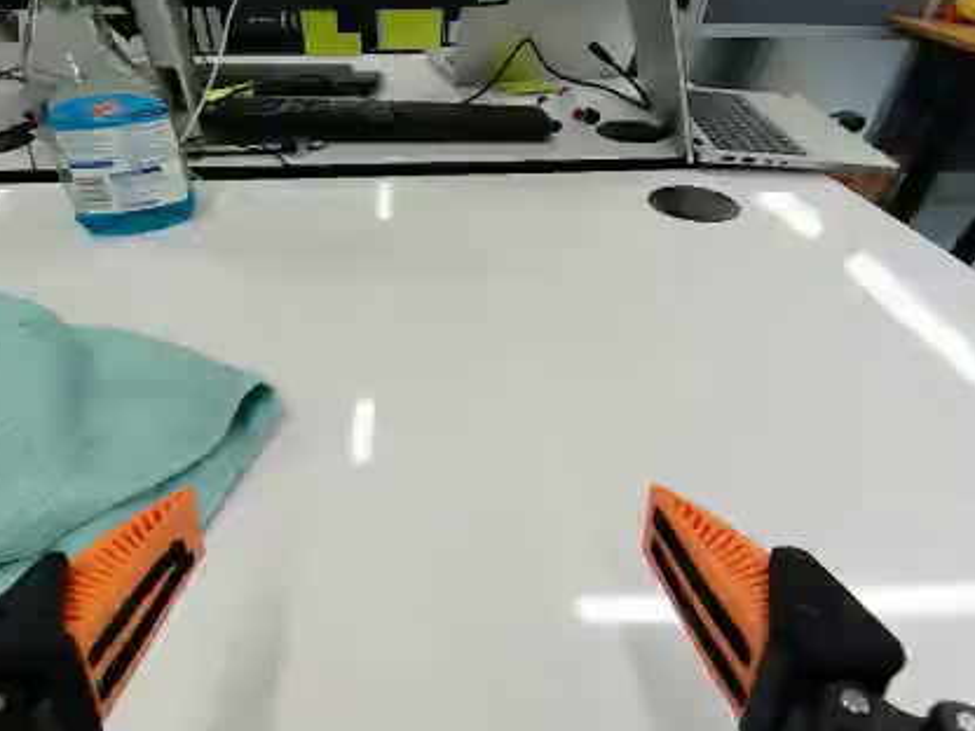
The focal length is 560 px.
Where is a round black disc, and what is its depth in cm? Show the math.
Location: (694, 202)
Edges: (648, 203), (737, 203)
Apparent size = 737 - 648 = 89 px
Actual size ~ 9.2 cm
Depth = focal length * actual size / apparent size = 560 * 9.2 / 89 = 57.9 cm
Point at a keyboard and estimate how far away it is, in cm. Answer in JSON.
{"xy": [383, 123], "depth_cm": 69.6}
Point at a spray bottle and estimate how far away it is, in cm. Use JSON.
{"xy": [113, 118], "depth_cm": 46.8}
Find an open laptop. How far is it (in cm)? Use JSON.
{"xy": [744, 127], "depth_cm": 71.2}
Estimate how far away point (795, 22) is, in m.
1.46
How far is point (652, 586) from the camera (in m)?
0.25
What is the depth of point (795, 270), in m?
0.48
